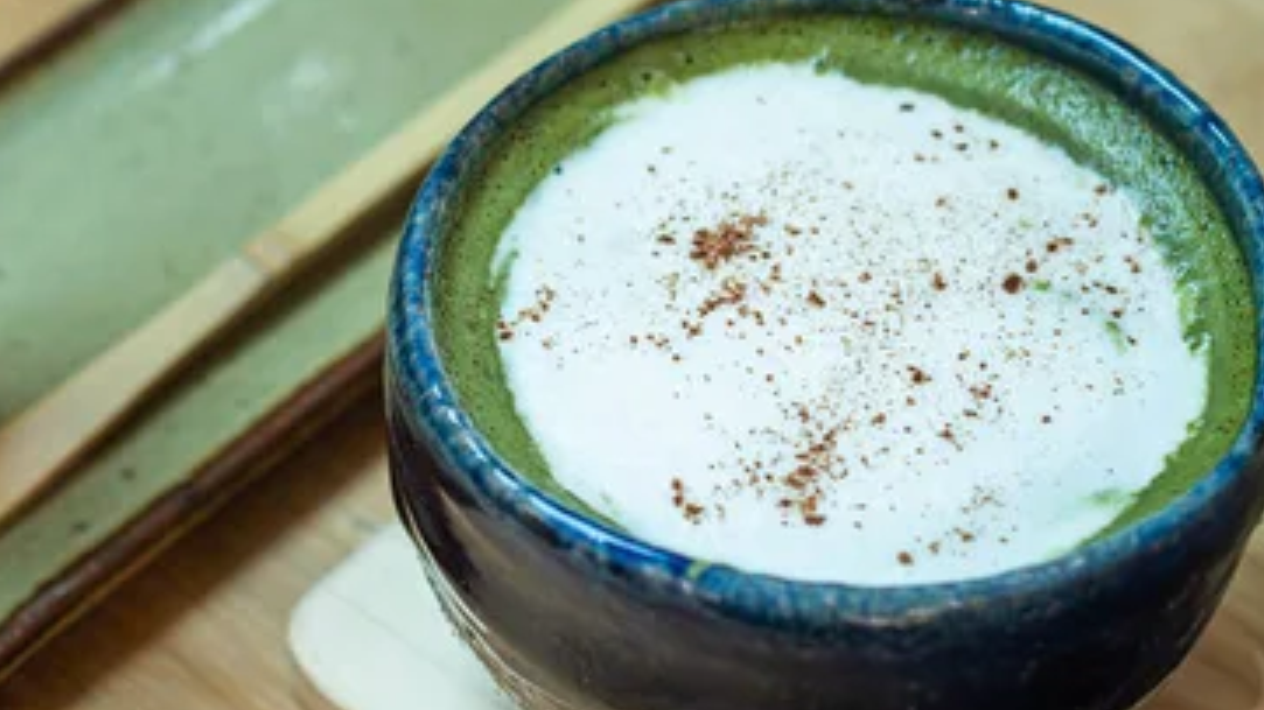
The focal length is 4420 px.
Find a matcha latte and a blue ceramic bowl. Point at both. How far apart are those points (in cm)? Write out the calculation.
Matcha latte: pixel (849, 302), depth ≈ 45.9 cm
Blue ceramic bowl: pixel (828, 648), depth ≈ 42.3 cm
Gap across the image ≈ 3.3 cm
Depth gap = 45.9 − 42.3 = 3.6 cm
Total distance = √(gap across the image² + depth gap²) = √(3.3² + 3.6²) = 4.9 cm
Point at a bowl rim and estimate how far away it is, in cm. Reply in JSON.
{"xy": [852, 596], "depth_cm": 42.2}
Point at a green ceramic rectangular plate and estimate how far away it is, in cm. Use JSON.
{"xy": [103, 257], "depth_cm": 54.9}
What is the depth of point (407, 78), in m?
0.574
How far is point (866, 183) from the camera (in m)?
0.473
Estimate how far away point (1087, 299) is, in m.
0.457
